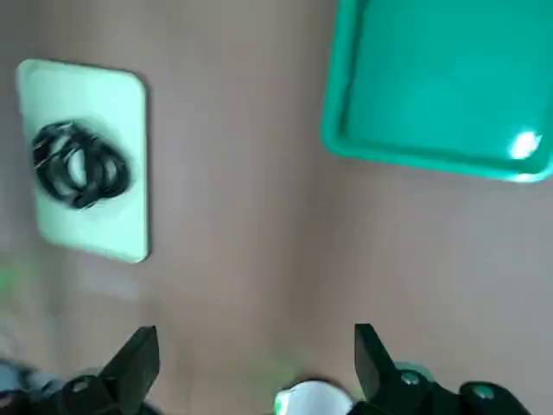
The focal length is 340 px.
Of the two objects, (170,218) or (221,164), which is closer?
(221,164)

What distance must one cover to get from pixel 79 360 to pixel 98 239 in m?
0.418

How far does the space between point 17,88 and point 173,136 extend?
356 millimetres

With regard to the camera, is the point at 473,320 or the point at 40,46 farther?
the point at 40,46

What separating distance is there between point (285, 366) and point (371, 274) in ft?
0.989

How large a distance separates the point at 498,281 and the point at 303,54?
48.2 cm

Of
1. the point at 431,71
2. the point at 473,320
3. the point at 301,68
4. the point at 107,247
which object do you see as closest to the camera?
the point at 431,71

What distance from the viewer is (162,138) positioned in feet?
2.044

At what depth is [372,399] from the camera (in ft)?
0.286

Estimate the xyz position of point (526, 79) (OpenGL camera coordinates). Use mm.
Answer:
(334, 173, -446)

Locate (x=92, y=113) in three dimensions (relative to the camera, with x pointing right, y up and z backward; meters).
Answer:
(-0.360, 0.185, -0.645)

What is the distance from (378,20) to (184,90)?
1.079 feet

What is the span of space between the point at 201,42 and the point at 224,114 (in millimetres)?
118

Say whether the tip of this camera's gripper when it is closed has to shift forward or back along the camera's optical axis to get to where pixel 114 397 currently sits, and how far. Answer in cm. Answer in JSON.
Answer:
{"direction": "back", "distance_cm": 5.3}

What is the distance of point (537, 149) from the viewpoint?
470 millimetres

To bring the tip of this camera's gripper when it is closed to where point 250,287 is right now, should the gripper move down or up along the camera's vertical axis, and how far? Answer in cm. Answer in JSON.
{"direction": "down", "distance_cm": 10.6}

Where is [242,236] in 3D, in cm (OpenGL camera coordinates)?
(-6.8, -5.3, -64.8)

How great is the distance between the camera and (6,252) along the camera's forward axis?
851 millimetres

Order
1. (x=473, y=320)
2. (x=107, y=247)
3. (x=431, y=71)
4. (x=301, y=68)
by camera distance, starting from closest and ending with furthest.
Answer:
1. (x=431, y=71)
2. (x=301, y=68)
3. (x=473, y=320)
4. (x=107, y=247)

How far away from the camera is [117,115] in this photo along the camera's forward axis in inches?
24.81

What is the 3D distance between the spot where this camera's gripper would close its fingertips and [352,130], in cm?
43.1

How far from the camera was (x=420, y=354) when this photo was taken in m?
0.631

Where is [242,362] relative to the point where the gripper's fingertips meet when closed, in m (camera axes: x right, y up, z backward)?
(-0.072, -0.296, -0.605)

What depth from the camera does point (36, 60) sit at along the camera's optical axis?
63.6cm

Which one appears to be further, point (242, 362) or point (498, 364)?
point (242, 362)

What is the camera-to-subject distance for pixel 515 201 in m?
0.500

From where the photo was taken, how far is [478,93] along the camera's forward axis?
1.527ft
